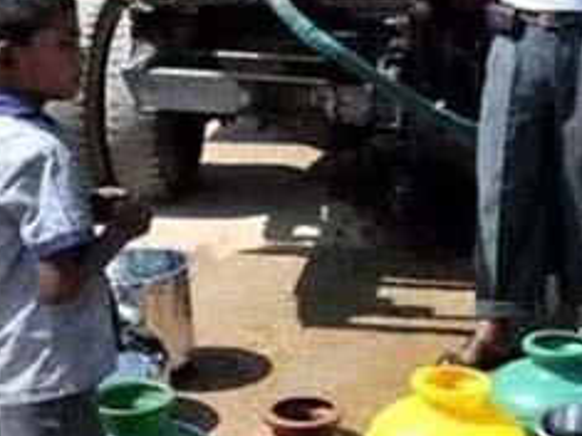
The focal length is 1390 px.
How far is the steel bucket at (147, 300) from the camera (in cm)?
407.4
